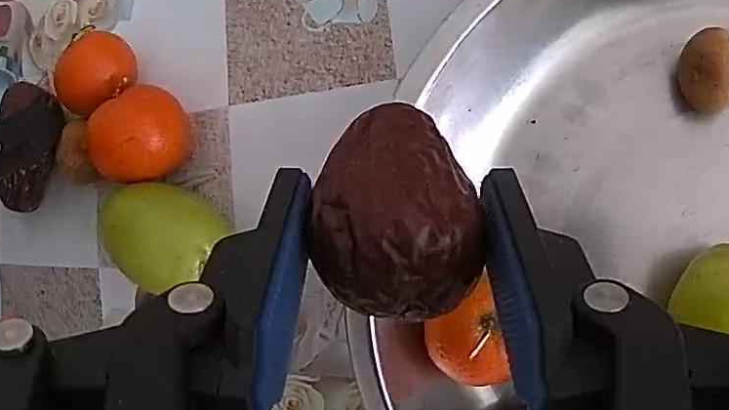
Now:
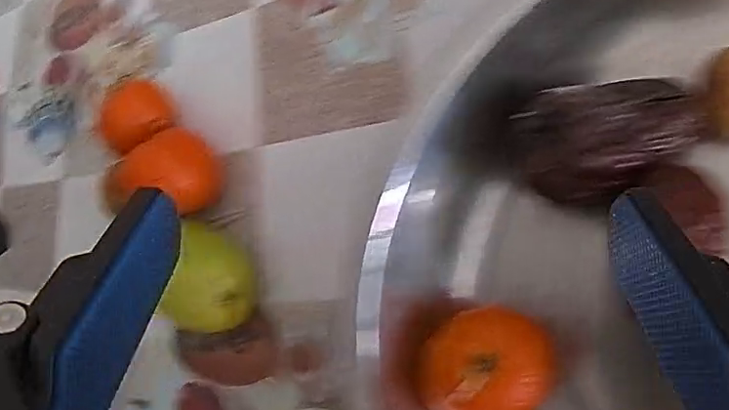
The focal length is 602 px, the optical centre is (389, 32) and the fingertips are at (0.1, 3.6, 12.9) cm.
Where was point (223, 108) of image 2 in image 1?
[190, 66]
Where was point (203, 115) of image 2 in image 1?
[166, 72]
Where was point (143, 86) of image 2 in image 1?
[105, 41]
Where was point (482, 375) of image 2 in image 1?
[484, 333]
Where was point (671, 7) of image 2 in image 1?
out of view
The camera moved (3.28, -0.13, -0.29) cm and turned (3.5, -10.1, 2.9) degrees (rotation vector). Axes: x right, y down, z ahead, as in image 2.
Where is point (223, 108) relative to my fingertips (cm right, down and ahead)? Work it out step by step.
Match in image 1: (190, 66)
Lens distortion: small
Corrected for the turn = (190, 66) rotated by (-3.5, 10.1, -2.9) degrees = (304, 108)
Disparity in x = 304 − 223 = 81 px
Pixels from centre = 304 − 389 = -85 px
Depth = (focal length × move right − pixels from centre × move ahead) / disparity = (602 × 3.28 − (-85) × (-0.29)) / 81 = (1974.56 − 24.65) / 81 = 1949.91 / 81 = 24.1 cm
Right of the camera ≈ -6.9 cm
Down from the camera ≈ 3.2 cm
From the fingertips = (right, down, depth) − fingertips = (-6.9, 3.2, 24.1) − (0.1, 3.6, 12.9) = (-7.0, -0.4, 11.2) cm
If I closed now, would that point be between the fingertips? no
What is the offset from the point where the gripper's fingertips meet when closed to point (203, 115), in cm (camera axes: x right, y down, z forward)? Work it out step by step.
Match in image 1: (166, 72)
Lens distortion: small
Corrected for the turn = (166, 72) rotated by (-3.5, 10.1, -2.9) degrees = (282, 115)
Disparity in x = 282 − 203 = 79 px
Pixels from centre = 282 − 389 = -107 px
Depth = (focal length × move right − pixels from centre × move ahead) / disparity = (602 × 3.28 − (-107) × (-0.29)) / 79 = (1974.56 − 31.03) / 79 = 1943.53 / 79 = 24.6 cm
Right of the camera ≈ -7.9 cm
Down from the camera ≈ 3.5 cm
From the fingertips = (right, down, depth) − fingertips = (-7.9, 3.5, 24.6) − (0.1, 3.6, 12.9) = (-8.0, -0.1, 11.7) cm
If I closed now, would that point be between the fingertips? no
